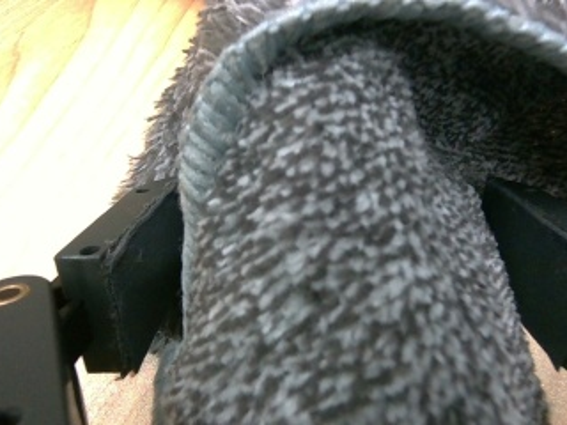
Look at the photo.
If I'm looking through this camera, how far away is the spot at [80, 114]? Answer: 0.130 meters
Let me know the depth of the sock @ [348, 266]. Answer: 0.043 meters
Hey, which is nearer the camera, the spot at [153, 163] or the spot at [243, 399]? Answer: the spot at [243, 399]
